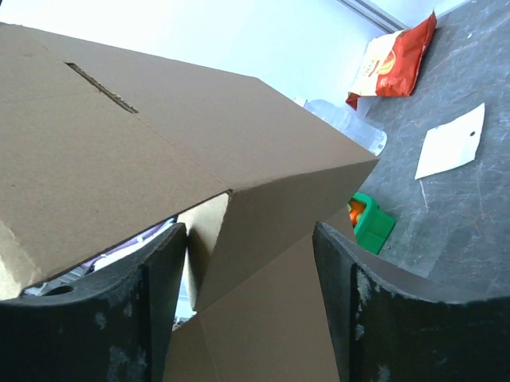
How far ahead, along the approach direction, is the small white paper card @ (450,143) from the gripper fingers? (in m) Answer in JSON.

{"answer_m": 0.260}

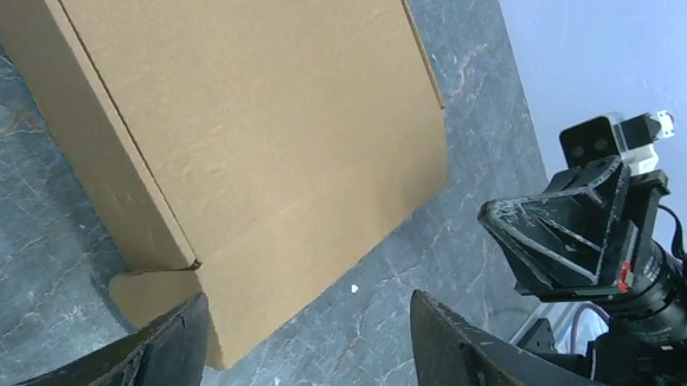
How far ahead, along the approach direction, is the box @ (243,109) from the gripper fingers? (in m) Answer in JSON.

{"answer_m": 0.118}

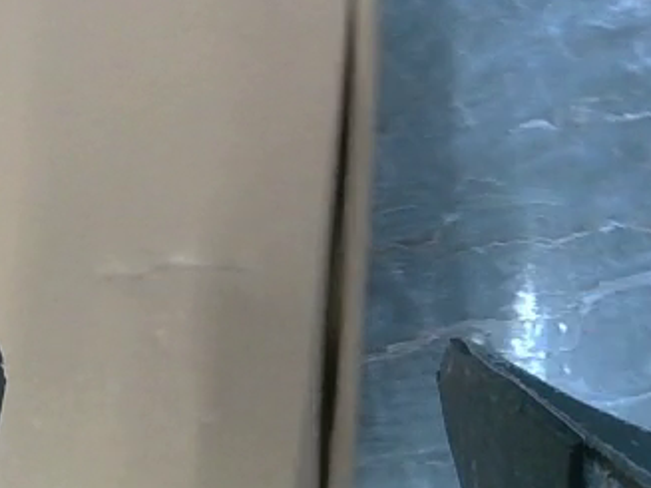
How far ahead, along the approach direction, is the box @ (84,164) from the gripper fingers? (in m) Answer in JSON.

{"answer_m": 0.083}

